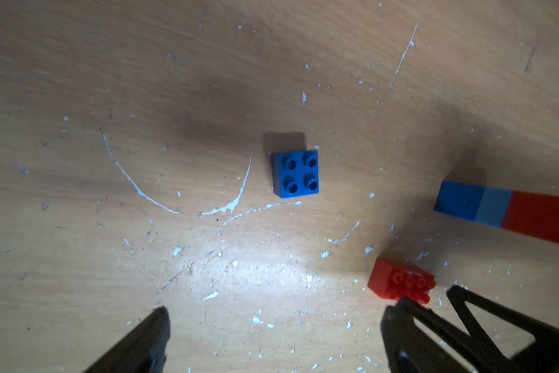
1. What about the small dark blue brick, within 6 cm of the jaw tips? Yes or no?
No.
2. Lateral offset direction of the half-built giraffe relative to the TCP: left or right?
right
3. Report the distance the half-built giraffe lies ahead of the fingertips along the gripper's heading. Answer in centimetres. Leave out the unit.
9.3
